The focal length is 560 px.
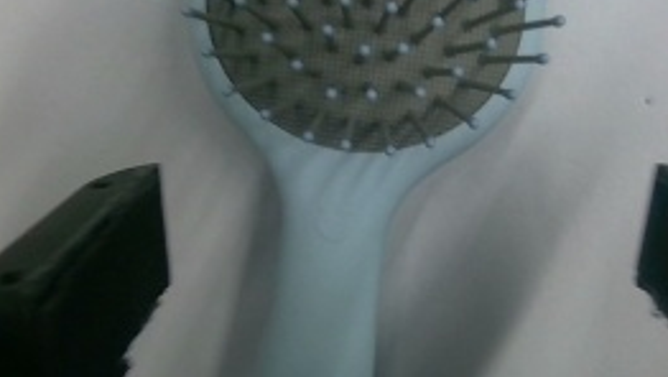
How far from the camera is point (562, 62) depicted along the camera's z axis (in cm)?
12.3

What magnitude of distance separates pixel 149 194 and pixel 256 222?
43 millimetres

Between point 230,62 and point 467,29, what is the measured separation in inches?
1.76

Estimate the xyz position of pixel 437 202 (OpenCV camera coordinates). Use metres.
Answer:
(0.023, 0.003, 0.125)

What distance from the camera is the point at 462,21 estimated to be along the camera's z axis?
3.99 inches

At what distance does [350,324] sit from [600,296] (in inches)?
2.36

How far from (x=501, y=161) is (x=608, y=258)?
0.03 meters

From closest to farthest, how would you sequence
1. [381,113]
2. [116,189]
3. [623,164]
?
[116,189]
[381,113]
[623,164]

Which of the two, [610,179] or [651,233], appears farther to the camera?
[610,179]

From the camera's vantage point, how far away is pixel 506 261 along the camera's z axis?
0.12 metres

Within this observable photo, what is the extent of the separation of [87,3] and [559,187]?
115mm

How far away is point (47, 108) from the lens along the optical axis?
0.415ft

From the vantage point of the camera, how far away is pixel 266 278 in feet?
0.41

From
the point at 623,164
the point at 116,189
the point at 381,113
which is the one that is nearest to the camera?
the point at 116,189

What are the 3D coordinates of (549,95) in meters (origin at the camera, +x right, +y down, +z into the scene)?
(0.049, -0.021, 0.123)

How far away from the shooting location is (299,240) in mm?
106

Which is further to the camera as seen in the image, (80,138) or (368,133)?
(80,138)

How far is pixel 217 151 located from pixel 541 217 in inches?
2.94

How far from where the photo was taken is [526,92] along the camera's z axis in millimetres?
124

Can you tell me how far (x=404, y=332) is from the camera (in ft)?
0.41

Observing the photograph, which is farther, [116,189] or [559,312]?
[559,312]

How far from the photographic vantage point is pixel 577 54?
12.3 centimetres

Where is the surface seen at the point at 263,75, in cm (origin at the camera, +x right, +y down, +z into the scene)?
(-1.3, -2.1, 10.2)
